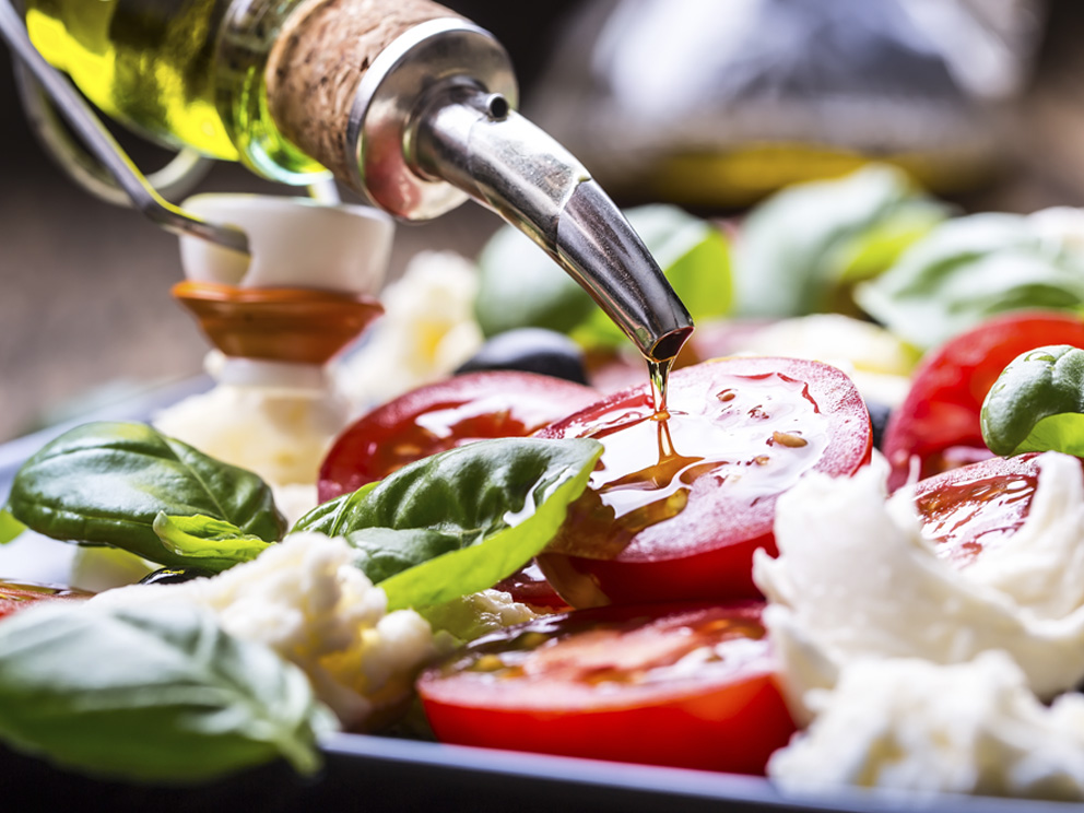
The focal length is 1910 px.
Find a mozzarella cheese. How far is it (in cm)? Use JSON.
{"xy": [311, 621], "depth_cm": 22.7}
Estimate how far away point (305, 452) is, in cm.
34.5
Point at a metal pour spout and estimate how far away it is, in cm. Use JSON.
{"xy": [549, 208], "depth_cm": 27.9}
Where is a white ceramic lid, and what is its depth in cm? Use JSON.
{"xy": [293, 246], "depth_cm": 33.7}
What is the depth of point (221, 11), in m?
0.320
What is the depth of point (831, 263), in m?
0.498
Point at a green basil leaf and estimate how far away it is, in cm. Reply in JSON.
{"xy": [132, 694], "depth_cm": 20.2}
